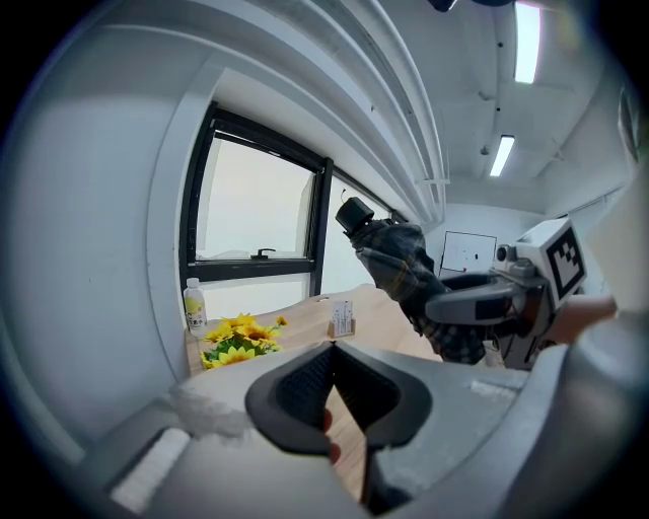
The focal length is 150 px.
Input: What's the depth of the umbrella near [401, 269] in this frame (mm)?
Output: It's about 132 millimetres away.
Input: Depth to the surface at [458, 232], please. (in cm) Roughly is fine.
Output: Approximately 273 centimetres.
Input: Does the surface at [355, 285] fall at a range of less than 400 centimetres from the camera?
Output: yes
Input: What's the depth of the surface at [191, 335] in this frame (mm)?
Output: 388 millimetres.
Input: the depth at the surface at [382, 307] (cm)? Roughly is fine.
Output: Looks like 83 centimetres.
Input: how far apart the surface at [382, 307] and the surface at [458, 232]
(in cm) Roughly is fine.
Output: I'd say 333 centimetres.
